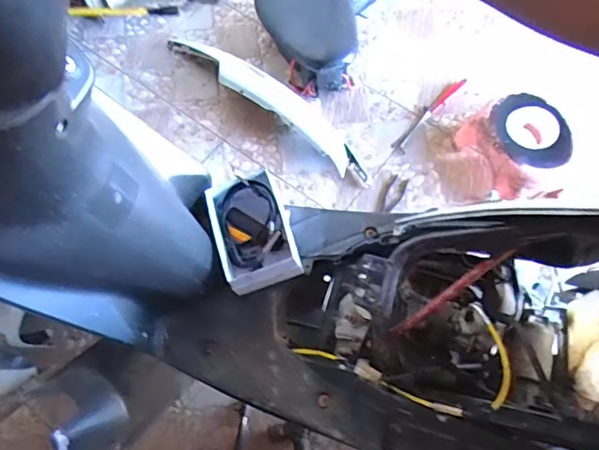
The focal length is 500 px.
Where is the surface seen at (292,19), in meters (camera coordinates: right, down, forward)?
(-0.020, -0.605, 1.466)

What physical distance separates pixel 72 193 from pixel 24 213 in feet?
0.209

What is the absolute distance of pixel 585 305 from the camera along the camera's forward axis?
75.4 cm

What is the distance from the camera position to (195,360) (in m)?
0.956

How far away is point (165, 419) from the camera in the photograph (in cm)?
112.5

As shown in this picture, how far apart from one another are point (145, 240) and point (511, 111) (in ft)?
3.313

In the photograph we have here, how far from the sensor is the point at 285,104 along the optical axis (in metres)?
1.380

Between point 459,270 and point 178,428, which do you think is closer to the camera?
point 459,270

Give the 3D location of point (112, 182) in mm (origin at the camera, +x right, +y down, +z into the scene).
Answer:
(-265, -60, 706)

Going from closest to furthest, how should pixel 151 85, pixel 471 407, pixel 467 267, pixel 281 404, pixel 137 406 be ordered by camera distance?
1. pixel 471 407
2. pixel 467 267
3. pixel 281 404
4. pixel 137 406
5. pixel 151 85

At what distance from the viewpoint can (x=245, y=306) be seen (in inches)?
38.50

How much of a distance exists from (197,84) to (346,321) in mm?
1000

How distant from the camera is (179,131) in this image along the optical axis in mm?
1460

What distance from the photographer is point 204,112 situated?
1.481 meters

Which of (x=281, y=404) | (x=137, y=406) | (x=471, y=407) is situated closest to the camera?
(x=471, y=407)

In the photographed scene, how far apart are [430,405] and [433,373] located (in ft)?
0.312

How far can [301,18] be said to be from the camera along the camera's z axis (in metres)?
1.466

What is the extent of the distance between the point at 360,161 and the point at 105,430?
3.015 feet

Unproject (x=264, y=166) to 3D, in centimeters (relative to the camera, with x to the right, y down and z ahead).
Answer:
(-10.0, -16.8, 141.8)

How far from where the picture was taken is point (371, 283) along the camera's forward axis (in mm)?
703

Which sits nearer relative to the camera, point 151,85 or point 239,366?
point 239,366

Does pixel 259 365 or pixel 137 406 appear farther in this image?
pixel 137 406

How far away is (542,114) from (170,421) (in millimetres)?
1215
